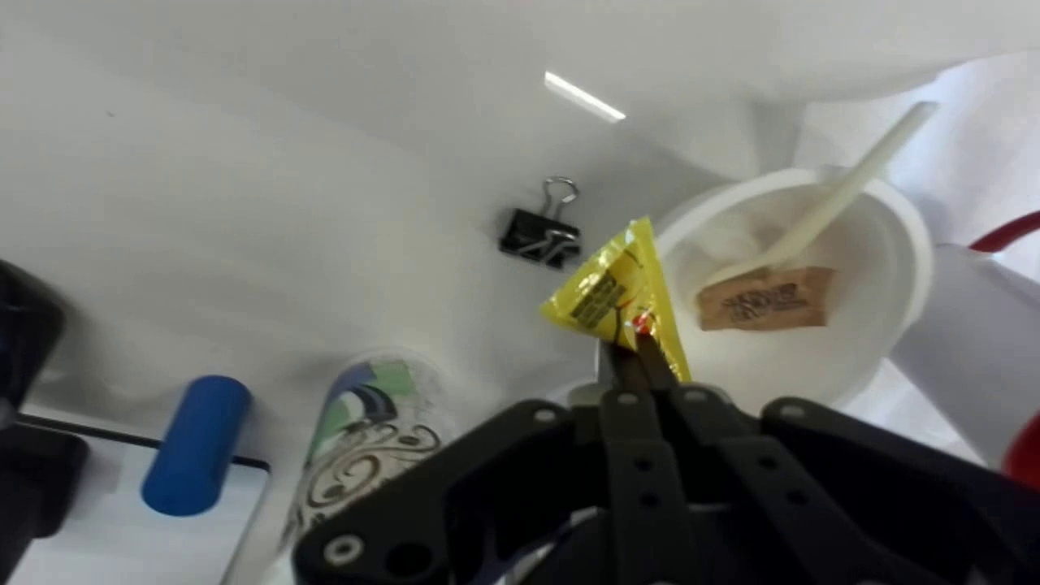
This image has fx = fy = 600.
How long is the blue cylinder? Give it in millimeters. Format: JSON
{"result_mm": 67}
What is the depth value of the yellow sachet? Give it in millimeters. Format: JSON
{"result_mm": 156}
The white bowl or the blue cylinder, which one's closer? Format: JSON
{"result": "blue cylinder"}
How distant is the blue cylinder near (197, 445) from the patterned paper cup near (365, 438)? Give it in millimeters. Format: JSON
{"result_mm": 79}
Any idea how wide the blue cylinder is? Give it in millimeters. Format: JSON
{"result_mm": 29}
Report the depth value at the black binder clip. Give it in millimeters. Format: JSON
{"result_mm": 270}
